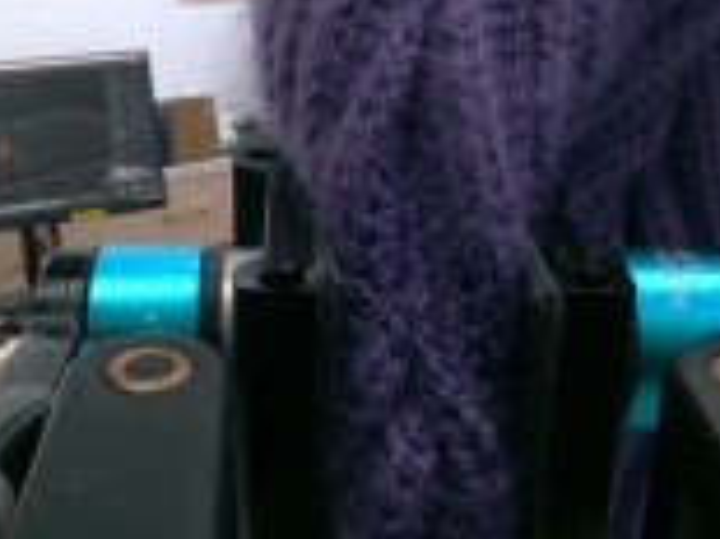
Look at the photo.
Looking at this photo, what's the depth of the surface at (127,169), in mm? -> 2019 millimeters
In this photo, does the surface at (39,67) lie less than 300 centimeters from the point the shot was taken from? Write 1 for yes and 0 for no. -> 1
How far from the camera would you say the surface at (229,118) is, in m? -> 3.339 meters
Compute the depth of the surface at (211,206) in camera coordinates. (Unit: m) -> 2.825 meters
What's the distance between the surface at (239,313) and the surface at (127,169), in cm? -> 200.0 centimeters
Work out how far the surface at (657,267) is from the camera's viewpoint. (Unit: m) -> 0.090 meters
